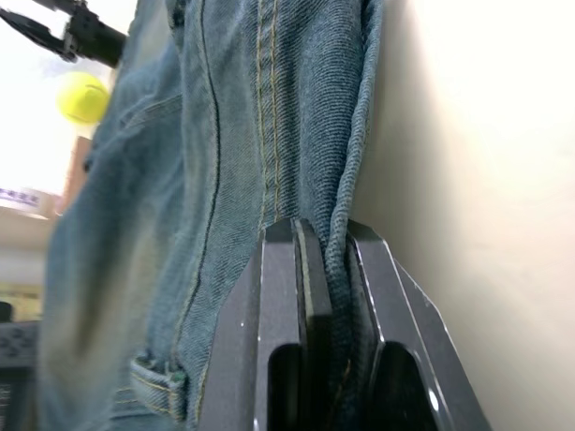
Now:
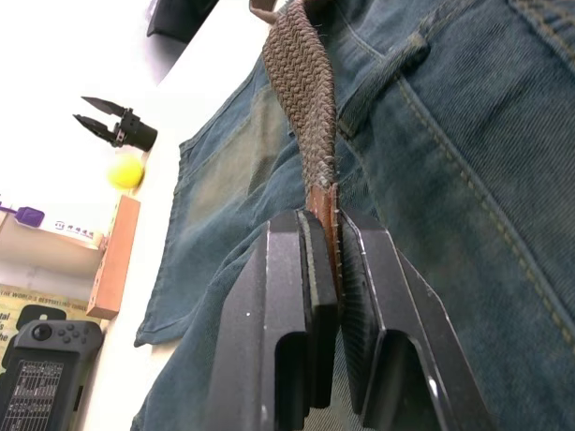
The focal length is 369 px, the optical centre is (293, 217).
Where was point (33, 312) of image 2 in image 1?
out of view
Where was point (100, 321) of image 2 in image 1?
hidden
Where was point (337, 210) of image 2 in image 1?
on the gripper
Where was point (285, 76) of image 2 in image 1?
moved
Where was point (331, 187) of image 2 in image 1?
moved
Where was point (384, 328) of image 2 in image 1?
on the gripper
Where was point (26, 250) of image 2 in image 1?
out of view
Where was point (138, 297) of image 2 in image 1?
hidden
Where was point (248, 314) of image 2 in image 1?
on the gripper
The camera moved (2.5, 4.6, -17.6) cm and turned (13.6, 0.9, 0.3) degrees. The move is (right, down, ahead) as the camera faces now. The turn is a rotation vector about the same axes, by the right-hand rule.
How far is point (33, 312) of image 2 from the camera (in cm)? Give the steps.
Same point in image 1: out of view, so can't triangulate
Depth ~ 50.2 cm
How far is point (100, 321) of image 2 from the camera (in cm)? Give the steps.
Same point in image 1: hidden, so can't triangulate
Depth ~ 53.7 cm
